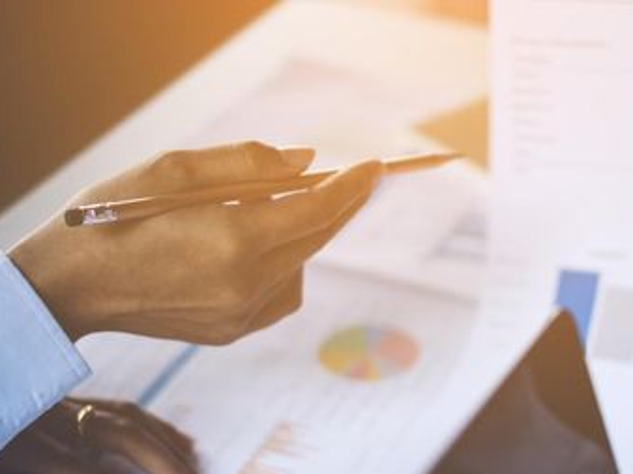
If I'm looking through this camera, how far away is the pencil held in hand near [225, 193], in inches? About 32.5 in.
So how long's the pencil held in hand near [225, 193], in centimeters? Estimated 17.2 cm.
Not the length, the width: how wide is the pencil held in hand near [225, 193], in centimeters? 0.7 cm or so.
